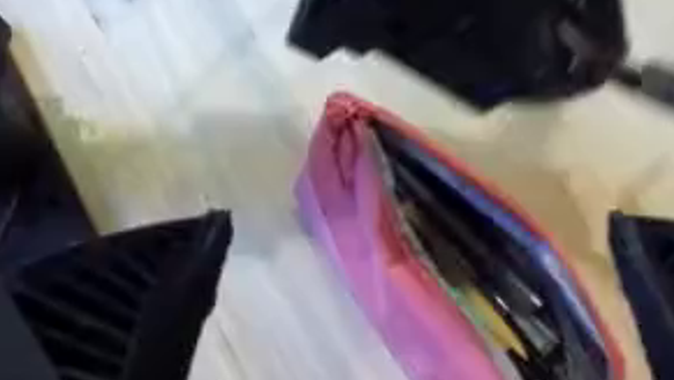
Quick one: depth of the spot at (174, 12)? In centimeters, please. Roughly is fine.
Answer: roughly 60 cm
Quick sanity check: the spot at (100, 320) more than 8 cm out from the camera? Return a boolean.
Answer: true
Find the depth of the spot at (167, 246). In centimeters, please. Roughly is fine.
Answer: roughly 17 cm
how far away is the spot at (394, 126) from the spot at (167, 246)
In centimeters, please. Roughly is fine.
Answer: roughly 29 cm
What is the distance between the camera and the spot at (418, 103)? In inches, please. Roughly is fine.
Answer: roughly 22 in
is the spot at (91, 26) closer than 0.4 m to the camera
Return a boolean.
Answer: false
